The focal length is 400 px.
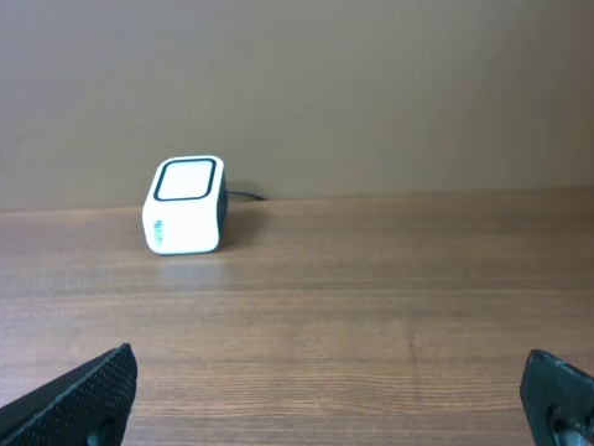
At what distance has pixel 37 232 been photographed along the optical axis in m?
0.601

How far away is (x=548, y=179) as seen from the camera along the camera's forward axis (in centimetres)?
59.1

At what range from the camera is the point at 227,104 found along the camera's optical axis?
1.894ft

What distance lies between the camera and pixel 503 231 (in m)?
0.494

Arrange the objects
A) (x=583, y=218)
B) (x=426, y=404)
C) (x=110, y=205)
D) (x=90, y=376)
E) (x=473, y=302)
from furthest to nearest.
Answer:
(x=110, y=205)
(x=583, y=218)
(x=473, y=302)
(x=426, y=404)
(x=90, y=376)

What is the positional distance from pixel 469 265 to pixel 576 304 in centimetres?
10.8

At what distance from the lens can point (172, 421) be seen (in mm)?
295

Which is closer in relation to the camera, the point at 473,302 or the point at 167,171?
the point at 473,302

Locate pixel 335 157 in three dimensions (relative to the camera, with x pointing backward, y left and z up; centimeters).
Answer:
(-60.1, -6.0, 9.8)

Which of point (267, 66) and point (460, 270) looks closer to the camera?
point (460, 270)

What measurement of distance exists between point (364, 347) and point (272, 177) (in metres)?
0.347

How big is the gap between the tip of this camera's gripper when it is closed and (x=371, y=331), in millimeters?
276

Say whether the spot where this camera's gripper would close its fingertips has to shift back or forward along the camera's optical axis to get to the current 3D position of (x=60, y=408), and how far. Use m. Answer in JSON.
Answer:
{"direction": "back", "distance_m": 0.022}

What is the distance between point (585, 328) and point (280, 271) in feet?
0.992

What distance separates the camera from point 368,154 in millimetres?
595

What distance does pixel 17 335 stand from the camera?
0.400 metres

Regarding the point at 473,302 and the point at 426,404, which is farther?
the point at 473,302

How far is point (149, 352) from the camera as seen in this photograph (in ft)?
1.186

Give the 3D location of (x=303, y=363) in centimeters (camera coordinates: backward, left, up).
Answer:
(-33.2, -0.6, -11.6)

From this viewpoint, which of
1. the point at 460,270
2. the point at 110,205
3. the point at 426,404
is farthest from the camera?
the point at 110,205

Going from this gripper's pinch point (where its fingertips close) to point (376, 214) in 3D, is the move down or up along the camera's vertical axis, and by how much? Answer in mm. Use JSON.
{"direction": "up", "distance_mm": 46}

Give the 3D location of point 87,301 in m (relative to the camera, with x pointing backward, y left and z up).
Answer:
(-0.437, 0.219, -0.082)

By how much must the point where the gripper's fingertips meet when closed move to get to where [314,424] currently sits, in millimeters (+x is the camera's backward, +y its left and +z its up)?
(-186, -5, -107)

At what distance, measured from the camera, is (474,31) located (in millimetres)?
505

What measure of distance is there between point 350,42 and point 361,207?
22.6 centimetres

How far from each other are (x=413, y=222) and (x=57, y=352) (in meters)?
0.421

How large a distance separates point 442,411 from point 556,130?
18.76 inches
